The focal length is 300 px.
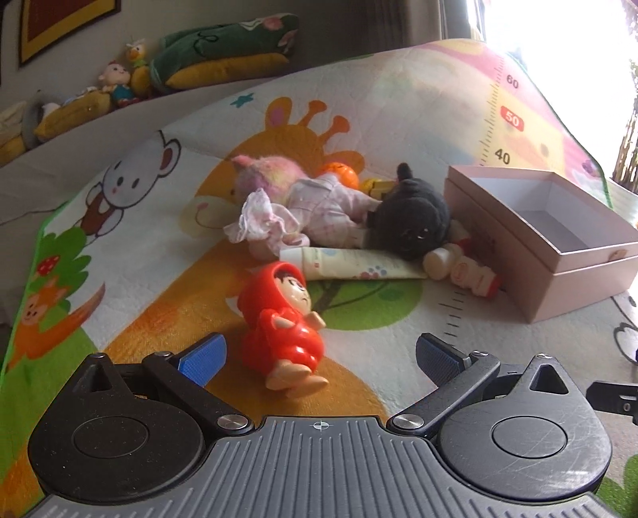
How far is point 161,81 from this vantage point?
801mm

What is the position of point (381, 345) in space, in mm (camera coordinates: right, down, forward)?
(43, 57, 199)

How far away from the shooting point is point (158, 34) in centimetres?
81.8

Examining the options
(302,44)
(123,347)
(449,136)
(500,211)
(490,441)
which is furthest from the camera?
(302,44)

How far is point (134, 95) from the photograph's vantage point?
0.873m

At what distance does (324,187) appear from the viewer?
0.297 meters

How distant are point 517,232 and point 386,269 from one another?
0.121 m

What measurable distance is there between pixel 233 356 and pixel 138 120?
106.6 cm

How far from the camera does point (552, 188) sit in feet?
1.093

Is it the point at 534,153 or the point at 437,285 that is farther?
the point at 534,153

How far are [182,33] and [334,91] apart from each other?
0.916 m

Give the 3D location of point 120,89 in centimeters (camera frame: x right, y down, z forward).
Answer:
(-79.0, -69.0, 83.0)

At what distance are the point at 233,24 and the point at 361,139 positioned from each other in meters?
0.808

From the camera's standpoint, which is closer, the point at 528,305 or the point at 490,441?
the point at 490,441

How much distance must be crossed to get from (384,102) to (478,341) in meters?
0.367

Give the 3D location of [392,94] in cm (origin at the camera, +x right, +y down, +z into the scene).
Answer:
(11.2, -26.2, 39.9)

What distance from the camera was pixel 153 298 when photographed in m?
0.247

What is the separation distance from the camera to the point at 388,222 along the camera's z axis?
0.256 meters

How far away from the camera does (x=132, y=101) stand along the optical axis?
0.860m

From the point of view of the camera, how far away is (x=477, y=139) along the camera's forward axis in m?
0.401

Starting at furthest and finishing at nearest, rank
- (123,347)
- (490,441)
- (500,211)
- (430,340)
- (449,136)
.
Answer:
(449,136) → (500,211) → (123,347) → (430,340) → (490,441)

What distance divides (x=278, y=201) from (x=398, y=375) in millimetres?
200

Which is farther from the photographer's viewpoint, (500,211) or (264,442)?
(500,211)
